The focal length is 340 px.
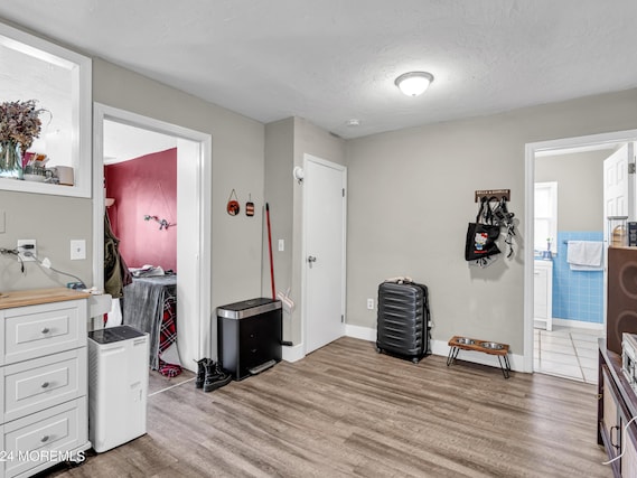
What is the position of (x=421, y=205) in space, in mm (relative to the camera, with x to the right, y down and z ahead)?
(1146, -371, 3747)

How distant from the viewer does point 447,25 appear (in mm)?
1934

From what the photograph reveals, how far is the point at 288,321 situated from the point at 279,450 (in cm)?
150

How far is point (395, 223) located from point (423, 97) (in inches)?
56.2

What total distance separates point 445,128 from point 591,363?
2831 mm

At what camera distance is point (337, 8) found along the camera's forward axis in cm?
181

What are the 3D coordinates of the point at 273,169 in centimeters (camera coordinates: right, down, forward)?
(-47, -73, 362)

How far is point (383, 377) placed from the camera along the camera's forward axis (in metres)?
3.07

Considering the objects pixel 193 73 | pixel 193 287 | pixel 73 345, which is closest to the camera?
pixel 73 345

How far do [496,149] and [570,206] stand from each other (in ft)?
7.72

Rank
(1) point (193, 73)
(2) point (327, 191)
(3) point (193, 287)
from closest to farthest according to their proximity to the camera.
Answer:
(1) point (193, 73) → (3) point (193, 287) → (2) point (327, 191)

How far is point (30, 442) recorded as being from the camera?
1.82m

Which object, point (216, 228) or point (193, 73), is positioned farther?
point (216, 228)

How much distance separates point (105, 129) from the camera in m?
3.86

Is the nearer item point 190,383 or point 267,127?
point 190,383

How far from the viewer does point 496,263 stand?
3.29 meters

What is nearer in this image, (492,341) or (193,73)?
(193,73)

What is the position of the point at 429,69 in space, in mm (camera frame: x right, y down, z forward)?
(811, -1231, 2463)

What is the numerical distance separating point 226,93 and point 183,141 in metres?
0.65

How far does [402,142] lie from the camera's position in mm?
3858

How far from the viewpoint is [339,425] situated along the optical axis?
232 cm

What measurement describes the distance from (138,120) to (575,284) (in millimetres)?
5572

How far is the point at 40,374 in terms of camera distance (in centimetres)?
185
